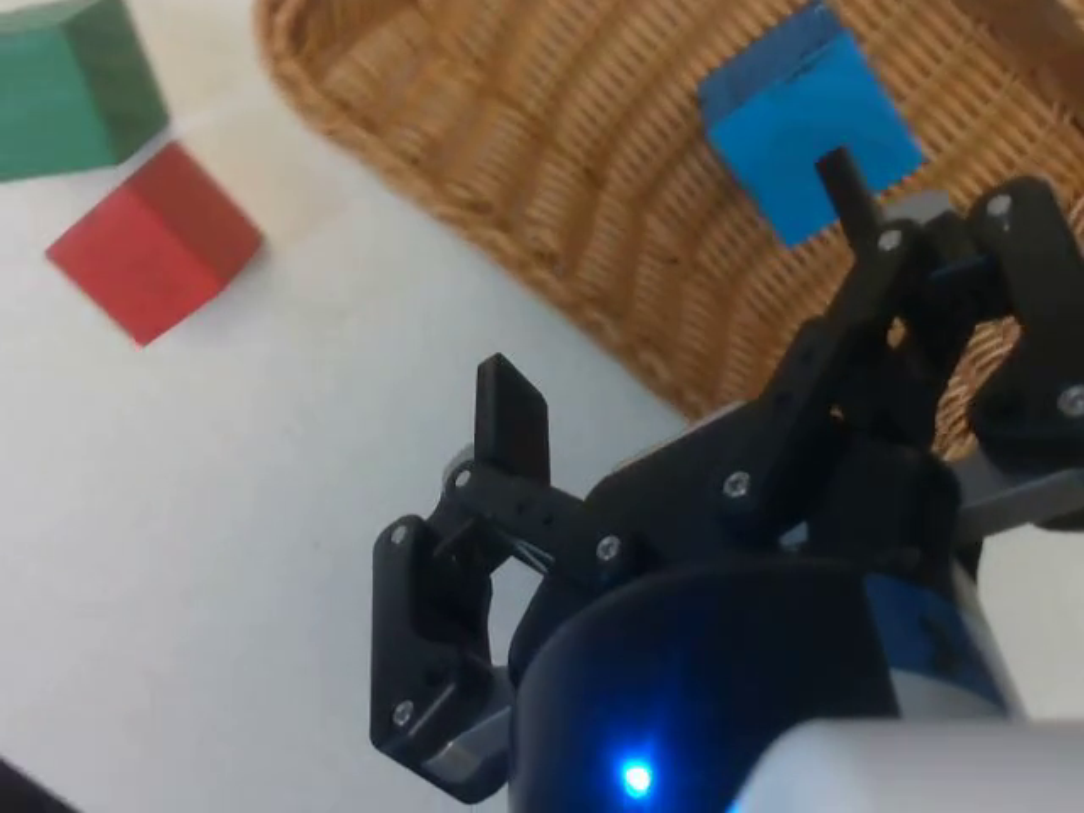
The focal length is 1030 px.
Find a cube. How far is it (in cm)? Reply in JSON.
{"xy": [166, 241], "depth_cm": 37.9}
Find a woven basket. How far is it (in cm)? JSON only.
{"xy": [536, 122], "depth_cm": 37.3}
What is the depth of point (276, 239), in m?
0.42
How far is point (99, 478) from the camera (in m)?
0.51
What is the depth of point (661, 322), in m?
0.38
